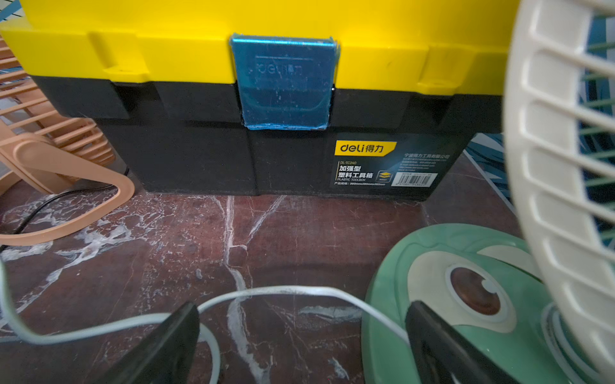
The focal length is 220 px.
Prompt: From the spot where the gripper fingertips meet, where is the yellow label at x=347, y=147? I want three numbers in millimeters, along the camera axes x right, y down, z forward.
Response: 40, -86, 100

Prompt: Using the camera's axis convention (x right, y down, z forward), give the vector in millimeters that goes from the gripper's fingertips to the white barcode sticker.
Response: 108, -61, 129

